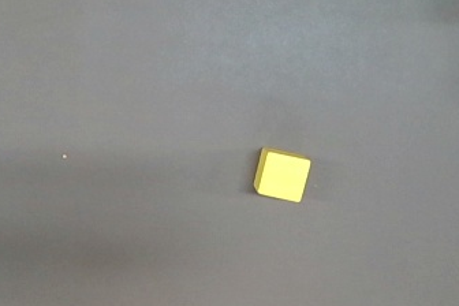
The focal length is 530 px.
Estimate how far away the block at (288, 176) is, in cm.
59.4
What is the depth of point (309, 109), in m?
0.622
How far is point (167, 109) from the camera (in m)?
0.626
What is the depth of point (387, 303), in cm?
67.5
